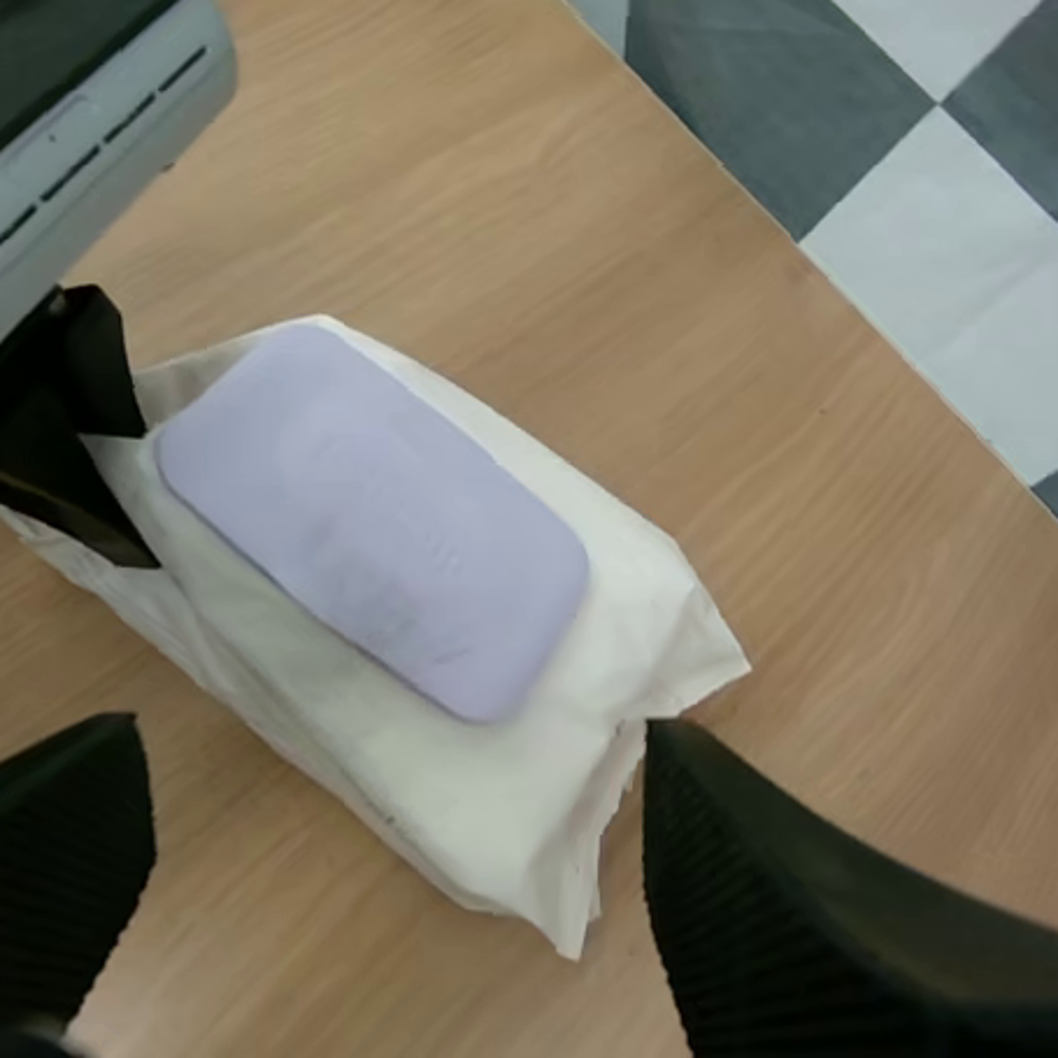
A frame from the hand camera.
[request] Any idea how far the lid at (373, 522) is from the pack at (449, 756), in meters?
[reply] 0.064 meters
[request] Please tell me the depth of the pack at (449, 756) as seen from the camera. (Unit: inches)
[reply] 9.1 inches
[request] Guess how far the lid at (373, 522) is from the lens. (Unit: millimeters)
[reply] 237 millimeters
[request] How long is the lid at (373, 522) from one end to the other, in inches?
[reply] 4.5 inches
